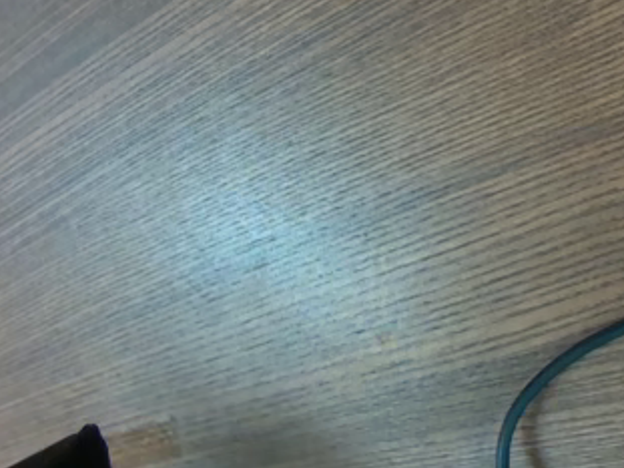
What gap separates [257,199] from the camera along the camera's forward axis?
9.20 inches

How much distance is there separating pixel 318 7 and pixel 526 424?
5.79 inches

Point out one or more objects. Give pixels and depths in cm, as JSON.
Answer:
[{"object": "charger", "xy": [578, 346], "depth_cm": 17.7}]

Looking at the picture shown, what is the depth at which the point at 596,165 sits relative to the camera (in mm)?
170

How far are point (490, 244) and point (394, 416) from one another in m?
0.07

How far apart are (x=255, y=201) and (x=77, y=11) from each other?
0.11 meters

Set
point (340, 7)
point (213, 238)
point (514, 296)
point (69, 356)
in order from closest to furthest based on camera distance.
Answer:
point (514, 296) < point (340, 7) < point (213, 238) < point (69, 356)

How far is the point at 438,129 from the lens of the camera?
195 millimetres

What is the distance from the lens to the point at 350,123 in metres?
0.21

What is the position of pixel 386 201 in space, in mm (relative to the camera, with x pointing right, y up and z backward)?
(24, 10, -207)

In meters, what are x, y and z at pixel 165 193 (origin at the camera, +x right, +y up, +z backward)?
(-0.053, 0.015, -0.257)

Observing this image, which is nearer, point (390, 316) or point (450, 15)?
point (450, 15)

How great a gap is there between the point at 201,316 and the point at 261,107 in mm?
81

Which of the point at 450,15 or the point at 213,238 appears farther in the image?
the point at 213,238

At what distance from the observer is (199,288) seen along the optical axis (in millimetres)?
253

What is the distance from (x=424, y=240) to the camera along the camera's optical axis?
7.91 inches

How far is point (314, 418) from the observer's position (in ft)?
0.76

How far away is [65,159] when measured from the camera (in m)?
0.28
